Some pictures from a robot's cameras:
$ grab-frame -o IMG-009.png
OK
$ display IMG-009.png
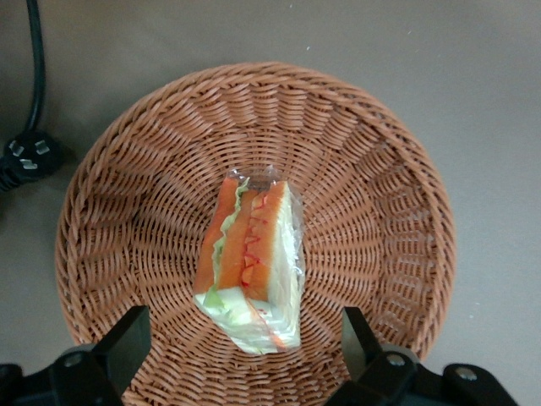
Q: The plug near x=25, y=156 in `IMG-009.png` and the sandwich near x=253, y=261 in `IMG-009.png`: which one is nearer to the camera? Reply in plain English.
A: Between the plug near x=25, y=156 in `IMG-009.png` and the sandwich near x=253, y=261 in `IMG-009.png`, the one closer to the camera is the sandwich.
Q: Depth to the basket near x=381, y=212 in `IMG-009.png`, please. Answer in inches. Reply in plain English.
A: Measured from the camera, the basket near x=381, y=212 in `IMG-009.png` is 10.9 inches away.
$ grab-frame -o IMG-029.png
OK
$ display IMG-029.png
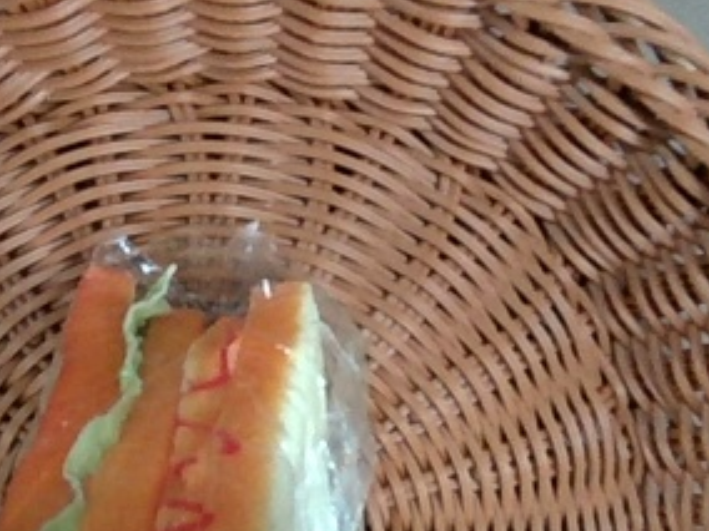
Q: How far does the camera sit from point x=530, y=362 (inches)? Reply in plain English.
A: Point x=530, y=362 sits 9.4 inches from the camera.
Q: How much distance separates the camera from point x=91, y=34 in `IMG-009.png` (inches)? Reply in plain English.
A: Point x=91, y=34 in `IMG-009.png` is at a depth of 10.3 inches.
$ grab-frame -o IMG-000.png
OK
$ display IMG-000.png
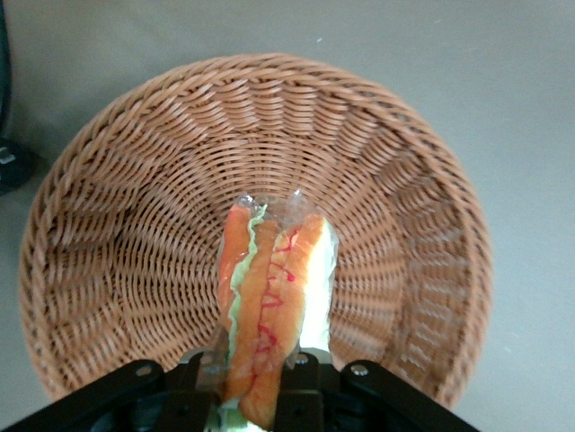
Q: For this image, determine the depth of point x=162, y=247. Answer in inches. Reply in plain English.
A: Along the camera's viewing axis, point x=162, y=247 is 9.7 inches out.
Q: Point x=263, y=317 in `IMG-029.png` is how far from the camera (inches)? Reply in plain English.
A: The camera depth at point x=263, y=317 in `IMG-029.png` is 7.5 inches.
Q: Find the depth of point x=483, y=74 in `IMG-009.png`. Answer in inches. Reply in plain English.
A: The camera sees point x=483, y=74 in `IMG-009.png` at a depth of 11.3 inches.
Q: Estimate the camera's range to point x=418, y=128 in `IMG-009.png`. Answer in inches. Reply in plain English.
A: The distance from the camera to point x=418, y=128 in `IMG-009.png` is 11.4 inches.
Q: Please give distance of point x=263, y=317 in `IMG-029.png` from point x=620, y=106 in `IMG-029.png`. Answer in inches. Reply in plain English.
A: The estimated distance from point x=620, y=106 in `IMG-029.png` to point x=263, y=317 in `IMG-029.png` is 3.2 inches.
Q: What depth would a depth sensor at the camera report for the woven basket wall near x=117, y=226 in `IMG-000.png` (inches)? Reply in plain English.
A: The woven basket wall near x=117, y=226 in `IMG-000.png` lies at roughly 9.6 inches from the camera.
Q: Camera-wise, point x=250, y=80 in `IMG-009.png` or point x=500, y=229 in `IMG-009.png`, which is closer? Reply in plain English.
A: Weighing point x=250, y=80 in `IMG-009.png` against point x=500, y=229 in `IMG-009.png` for camera distance, the nearer is point x=250, y=80 in `IMG-009.png`.
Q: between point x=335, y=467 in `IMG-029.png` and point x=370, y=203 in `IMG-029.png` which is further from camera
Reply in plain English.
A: Comparing how far point x=335, y=467 in `IMG-029.png` and point x=370, y=203 in `IMG-029.png` are from the camera, the farther is point x=370, y=203 in `IMG-029.png`.
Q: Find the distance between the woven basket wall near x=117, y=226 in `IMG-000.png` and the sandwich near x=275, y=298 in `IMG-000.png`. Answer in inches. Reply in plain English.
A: The distance from the woven basket wall near x=117, y=226 in `IMG-000.png` to the sandwich near x=275, y=298 in `IMG-000.png` is 6.3 inches.
